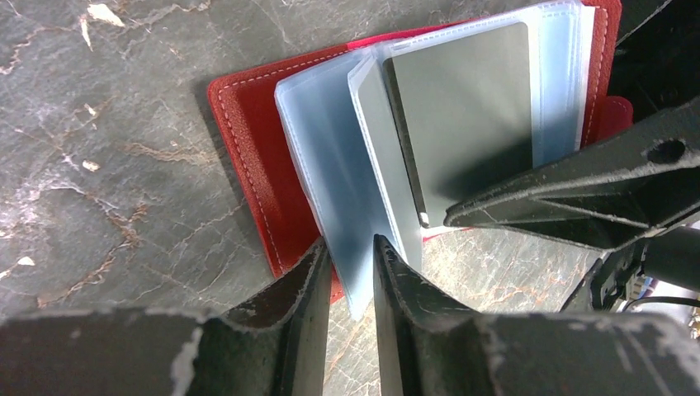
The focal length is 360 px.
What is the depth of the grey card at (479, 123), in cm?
14.6
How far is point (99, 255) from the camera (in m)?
0.109
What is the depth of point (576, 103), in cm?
14.0
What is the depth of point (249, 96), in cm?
12.2
